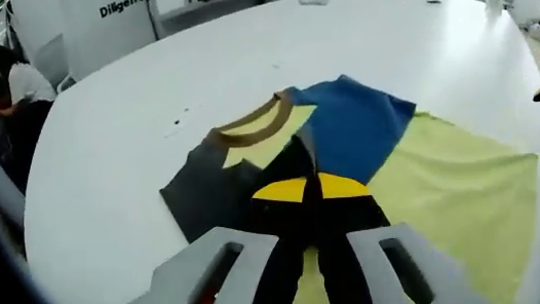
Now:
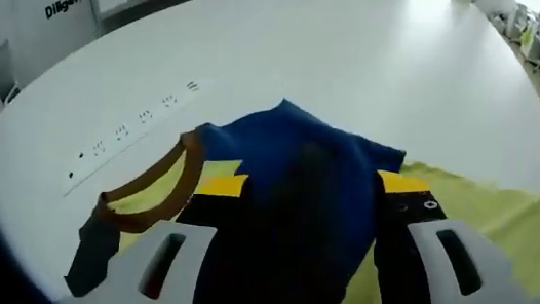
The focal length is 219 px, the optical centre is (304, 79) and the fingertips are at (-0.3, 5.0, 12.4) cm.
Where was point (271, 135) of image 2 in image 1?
[335, 94]
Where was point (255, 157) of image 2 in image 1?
[325, 106]
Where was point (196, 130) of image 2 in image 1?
[285, 90]
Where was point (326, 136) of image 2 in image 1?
[368, 94]
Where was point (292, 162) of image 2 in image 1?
[347, 109]
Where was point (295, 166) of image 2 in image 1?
[349, 108]
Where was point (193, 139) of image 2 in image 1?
[284, 94]
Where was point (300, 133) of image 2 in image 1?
[353, 93]
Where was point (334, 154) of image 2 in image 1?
[372, 102]
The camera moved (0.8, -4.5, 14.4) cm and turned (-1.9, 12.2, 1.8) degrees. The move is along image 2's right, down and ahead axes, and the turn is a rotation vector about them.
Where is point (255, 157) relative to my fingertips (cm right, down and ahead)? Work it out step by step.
Match in image 1: (325, 106)
Lens distortion: too large to triangulate
Depth ≈ 18.6 cm
Right of the camera ≈ -4.5 cm
Down from the camera ≈ 7.1 cm
From the fingertips = (right, down, depth) - fingertips = (-4.5, 7.1, 18.6) - (-0.3, 5.0, 12.4) = (-4.2, 2.1, 6.2) cm
Is that point where the fingertips would close? no
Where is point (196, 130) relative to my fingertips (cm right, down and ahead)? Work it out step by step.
Match in image 1: (285, 90)
Lens distortion: too large to triangulate
Depth ≈ 20.5 cm
Right of the camera ≈ -11.4 cm
Down from the camera ≈ 5.4 cm
From the fingertips = (right, down, depth) - fingertips = (-11.4, 5.4, 20.5) - (-0.3, 5.0, 12.4) = (-11.1, 0.4, 8.1) cm
Is that point where the fingertips would close? no
